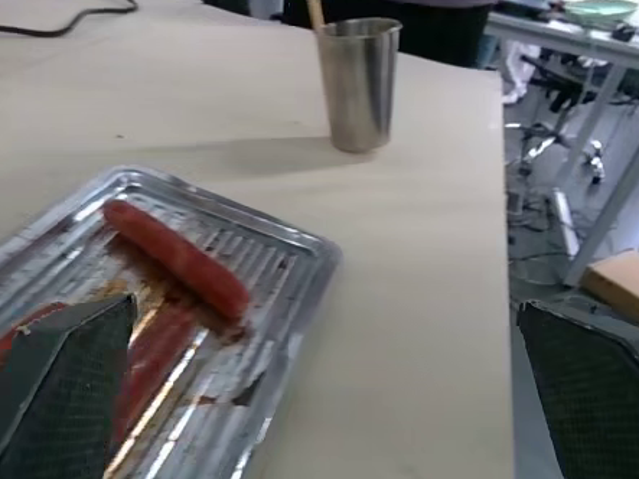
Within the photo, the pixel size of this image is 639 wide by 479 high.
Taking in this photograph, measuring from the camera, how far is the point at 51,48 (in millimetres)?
533

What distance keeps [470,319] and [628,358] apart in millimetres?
214

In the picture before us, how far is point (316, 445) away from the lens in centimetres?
19.9

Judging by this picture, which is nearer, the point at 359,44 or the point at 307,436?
the point at 307,436

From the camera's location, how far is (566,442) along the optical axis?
0.08 metres

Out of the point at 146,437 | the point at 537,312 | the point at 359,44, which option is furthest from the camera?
the point at 359,44

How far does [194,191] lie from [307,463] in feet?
0.59

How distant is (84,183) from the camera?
0.31 m

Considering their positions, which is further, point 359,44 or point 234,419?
point 359,44

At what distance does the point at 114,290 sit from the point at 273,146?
20.9 cm

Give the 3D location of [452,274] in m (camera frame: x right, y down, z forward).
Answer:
(0.071, 0.020, 0.317)

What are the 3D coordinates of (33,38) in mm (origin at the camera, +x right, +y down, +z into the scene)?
(-277, -195, 549)

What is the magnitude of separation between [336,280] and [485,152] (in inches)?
10.59

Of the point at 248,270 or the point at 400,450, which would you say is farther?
the point at 248,270

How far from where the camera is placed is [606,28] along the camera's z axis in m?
1.40

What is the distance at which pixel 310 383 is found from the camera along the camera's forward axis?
223 mm

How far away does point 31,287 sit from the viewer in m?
0.23

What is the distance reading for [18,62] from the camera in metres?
0.48

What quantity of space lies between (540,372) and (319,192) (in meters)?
0.28

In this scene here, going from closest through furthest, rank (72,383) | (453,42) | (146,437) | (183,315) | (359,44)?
(72,383) < (146,437) < (183,315) < (359,44) < (453,42)

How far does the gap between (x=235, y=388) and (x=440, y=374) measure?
0.298 ft

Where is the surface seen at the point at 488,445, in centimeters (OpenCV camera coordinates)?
(6.5, 8.1, 22.2)

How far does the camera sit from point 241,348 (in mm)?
233
